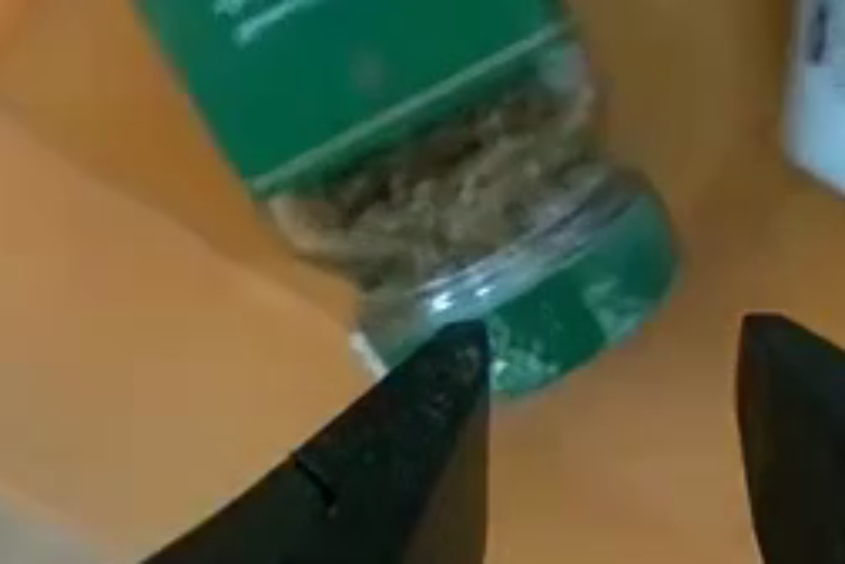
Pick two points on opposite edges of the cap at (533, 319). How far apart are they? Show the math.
Real span ≈ 1.6 cm
Endpoints: (505, 255), (559, 378)
Span in pixels = √((559 - 505)² + (378 - 255)²) = 134 px
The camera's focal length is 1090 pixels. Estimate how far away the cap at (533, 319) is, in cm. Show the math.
Depth = focal length × real span / span in pixels = 1090 × 1.6 / 134 = 13.0 cm
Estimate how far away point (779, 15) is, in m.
0.17
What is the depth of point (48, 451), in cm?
17.1
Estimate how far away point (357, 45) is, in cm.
11.7
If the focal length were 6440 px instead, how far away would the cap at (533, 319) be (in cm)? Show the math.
Depth = focal length × real span / span in pixels = 6440 × 1.6 / 134 = 76.9 cm
